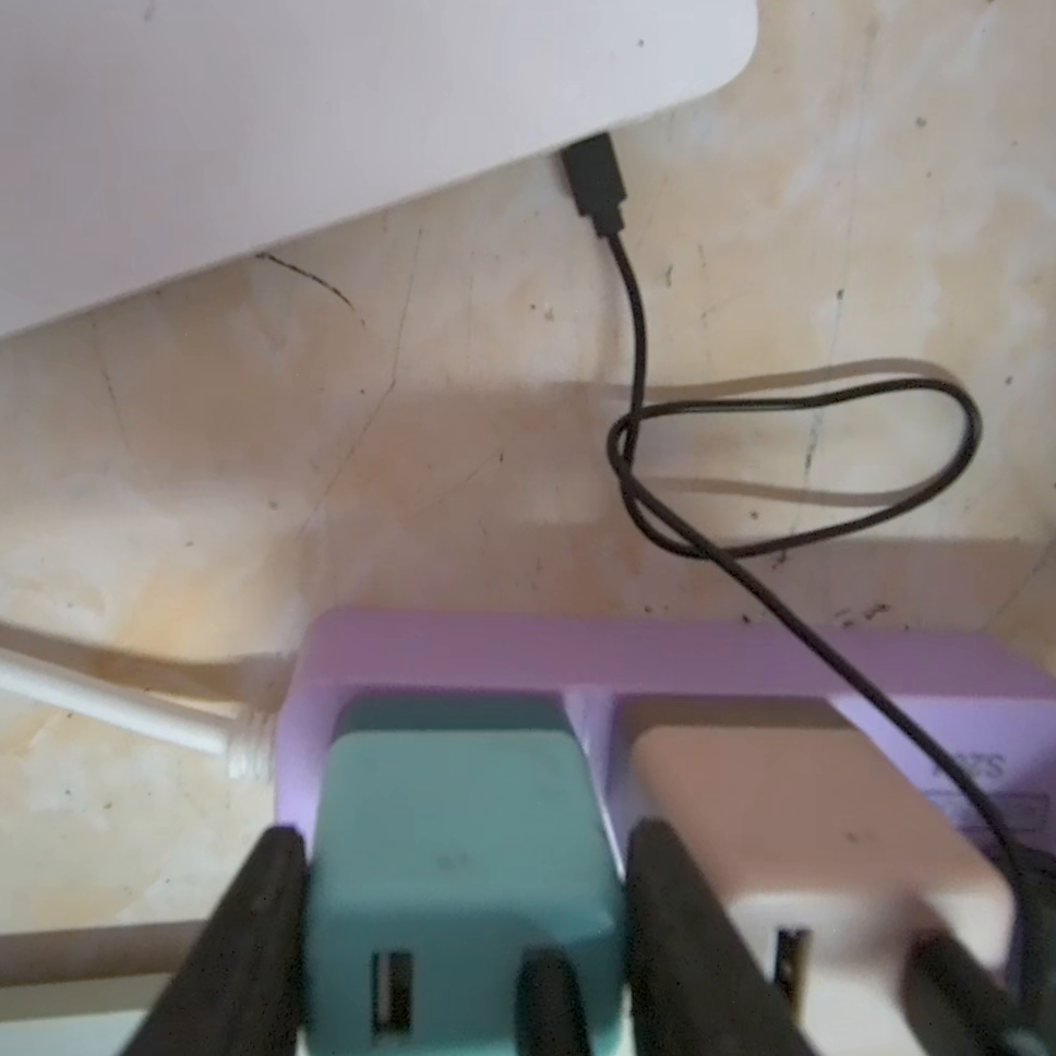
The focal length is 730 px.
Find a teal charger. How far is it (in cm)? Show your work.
Location: (460, 844)
Endpoints: (309, 886), (620, 886)
Span in pixels = 620 - 309 = 311 px
True span ≈ 3.7 cm
Depth = focal length · true span / span in pixels = 730 · 3.7 / 311 = 8.7 cm
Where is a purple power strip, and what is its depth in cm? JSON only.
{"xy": [1034, 740], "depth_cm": 13.5}
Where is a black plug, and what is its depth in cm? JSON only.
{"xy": [591, 158], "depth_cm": 13.7}
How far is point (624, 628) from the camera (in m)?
0.154
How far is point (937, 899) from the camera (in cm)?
9.2
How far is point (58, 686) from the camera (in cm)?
15.4
